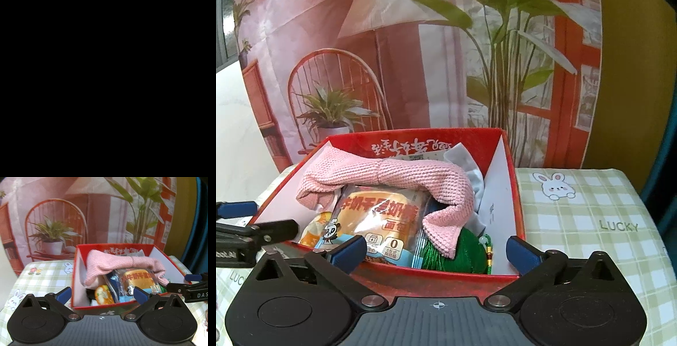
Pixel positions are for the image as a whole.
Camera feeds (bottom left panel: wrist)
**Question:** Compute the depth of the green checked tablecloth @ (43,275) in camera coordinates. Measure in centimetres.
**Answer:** 35.1

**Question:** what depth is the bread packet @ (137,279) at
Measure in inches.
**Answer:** 8.2

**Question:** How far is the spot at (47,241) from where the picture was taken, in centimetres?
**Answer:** 51.3

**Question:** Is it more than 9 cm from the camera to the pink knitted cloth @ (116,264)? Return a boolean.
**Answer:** True

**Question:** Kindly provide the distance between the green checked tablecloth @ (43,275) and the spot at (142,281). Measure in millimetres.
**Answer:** 372

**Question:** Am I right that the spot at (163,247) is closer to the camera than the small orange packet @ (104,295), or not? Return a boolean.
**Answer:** False

